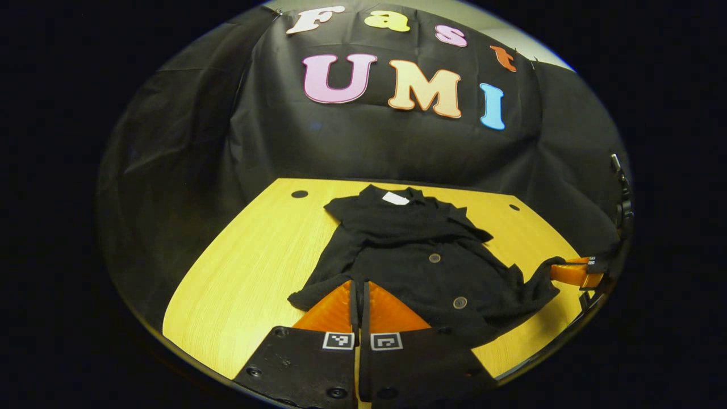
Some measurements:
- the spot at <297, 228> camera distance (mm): 342
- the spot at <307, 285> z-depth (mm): 217
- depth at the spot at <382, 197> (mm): 505
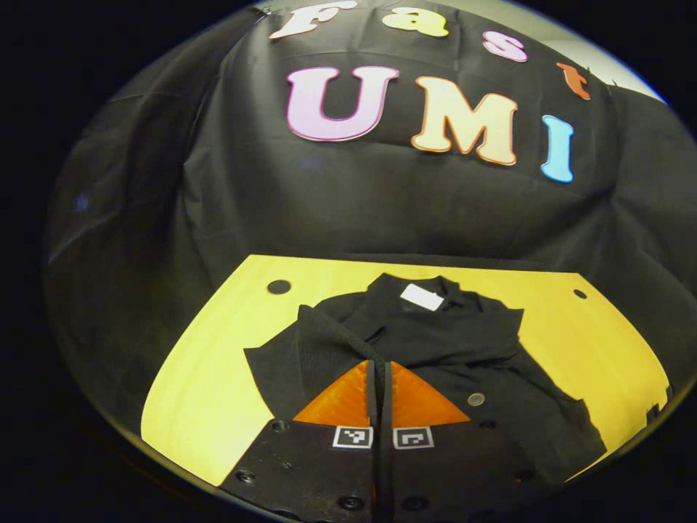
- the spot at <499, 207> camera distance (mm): 548
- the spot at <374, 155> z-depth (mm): 533
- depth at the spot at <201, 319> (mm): 324
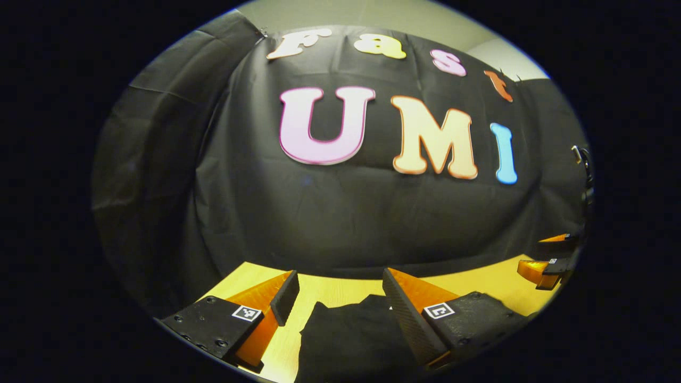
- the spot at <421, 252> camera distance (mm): 470
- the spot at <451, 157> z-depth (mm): 432
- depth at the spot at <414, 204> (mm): 457
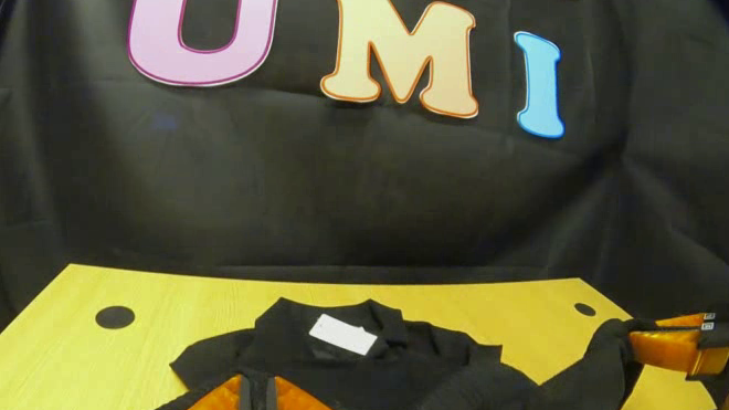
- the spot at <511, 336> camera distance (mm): 481
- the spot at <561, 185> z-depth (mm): 772
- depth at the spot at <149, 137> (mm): 485
